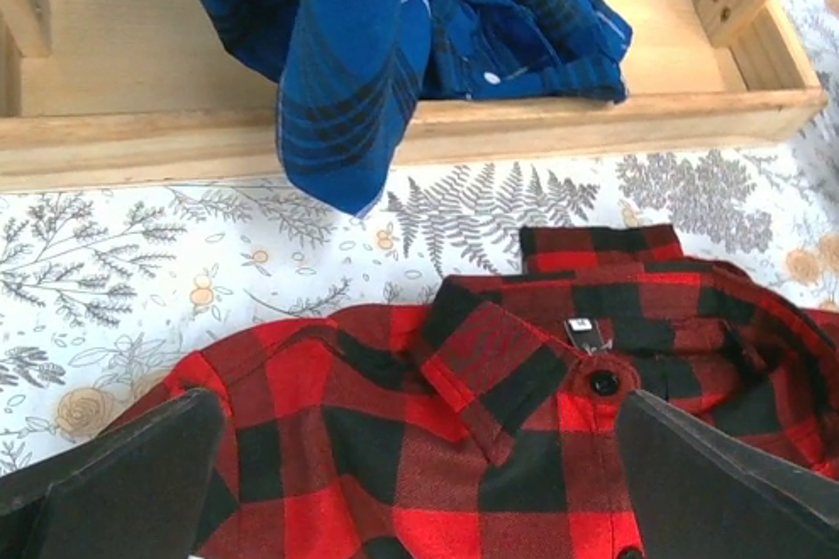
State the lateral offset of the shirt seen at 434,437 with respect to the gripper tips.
right: 0.2 in
